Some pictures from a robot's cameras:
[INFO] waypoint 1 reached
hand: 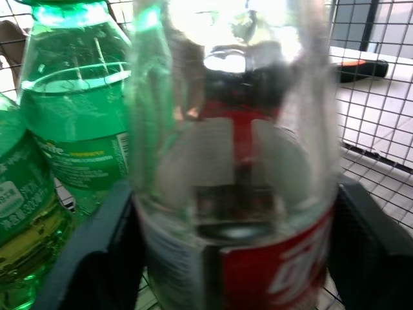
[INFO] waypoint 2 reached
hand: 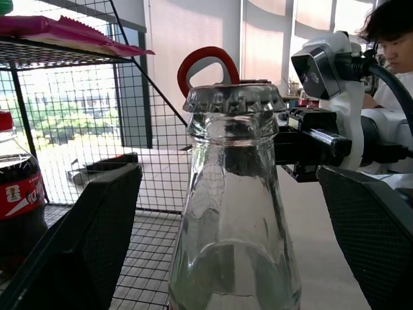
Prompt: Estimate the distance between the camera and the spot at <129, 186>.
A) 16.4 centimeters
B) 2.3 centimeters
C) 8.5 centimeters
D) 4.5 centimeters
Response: C

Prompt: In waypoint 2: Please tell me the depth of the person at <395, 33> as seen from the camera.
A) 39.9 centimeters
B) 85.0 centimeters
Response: B

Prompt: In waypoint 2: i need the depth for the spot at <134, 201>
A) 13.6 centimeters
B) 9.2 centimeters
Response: B

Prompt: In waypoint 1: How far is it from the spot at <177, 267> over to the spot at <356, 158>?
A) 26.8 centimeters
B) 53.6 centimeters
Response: A

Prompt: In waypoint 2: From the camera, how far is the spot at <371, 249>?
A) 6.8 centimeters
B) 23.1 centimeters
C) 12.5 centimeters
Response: A

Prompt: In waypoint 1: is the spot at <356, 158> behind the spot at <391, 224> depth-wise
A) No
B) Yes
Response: B

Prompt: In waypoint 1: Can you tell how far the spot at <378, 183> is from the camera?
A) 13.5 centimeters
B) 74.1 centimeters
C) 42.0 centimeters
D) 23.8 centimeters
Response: D

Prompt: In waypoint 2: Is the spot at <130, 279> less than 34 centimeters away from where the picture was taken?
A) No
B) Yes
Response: B

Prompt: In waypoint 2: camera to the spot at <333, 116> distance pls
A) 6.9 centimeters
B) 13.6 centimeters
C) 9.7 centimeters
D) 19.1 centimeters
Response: D

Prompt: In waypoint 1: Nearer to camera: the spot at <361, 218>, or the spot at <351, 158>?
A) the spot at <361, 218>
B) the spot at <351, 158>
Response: A

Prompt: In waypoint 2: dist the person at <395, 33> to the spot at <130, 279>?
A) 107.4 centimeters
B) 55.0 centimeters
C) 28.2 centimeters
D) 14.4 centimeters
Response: A

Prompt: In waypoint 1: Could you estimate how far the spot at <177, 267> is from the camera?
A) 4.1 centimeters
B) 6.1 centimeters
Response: B

